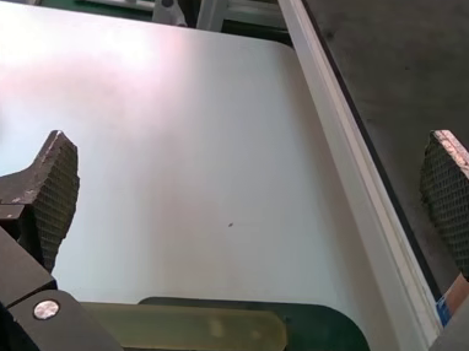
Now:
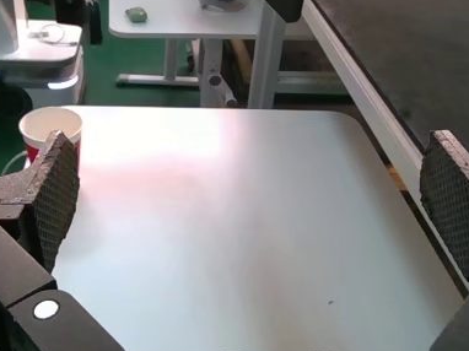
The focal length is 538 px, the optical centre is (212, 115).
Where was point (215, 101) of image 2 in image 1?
[164, 21]
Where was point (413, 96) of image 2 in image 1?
[342, 20]
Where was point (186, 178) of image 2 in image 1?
[105, 87]
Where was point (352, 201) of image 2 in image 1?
[274, 130]
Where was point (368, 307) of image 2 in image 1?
[267, 233]
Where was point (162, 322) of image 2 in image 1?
hidden
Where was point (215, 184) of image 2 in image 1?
[135, 97]
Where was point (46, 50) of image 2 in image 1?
out of view
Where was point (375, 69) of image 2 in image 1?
out of view
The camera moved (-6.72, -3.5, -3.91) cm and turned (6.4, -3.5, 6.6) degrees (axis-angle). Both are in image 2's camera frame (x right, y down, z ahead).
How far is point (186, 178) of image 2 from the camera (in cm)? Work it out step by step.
Match in image 1: (105, 87)
Lens distortion: small
Without the rotation = (105, 87) rotated by (-6.4, 3.5, -6.6) degrees = (140, 158)
Shift in x = 140 - 186 = -46 px
Pixels from centre = 140 - 212 = -72 px
Depth = (focal length × move right - pixels from centre × move ahead) / shift = (538 × (-6.72) - (-72) × (-3.91)) / (-46) = (-3615.36 - 281.52) / (-46) = -3896.88 / (-46) = 84.7 cm
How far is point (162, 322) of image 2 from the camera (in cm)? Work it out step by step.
Match in image 1: hidden, so can't triangulate
Estimated depth ≈ 60.9 cm
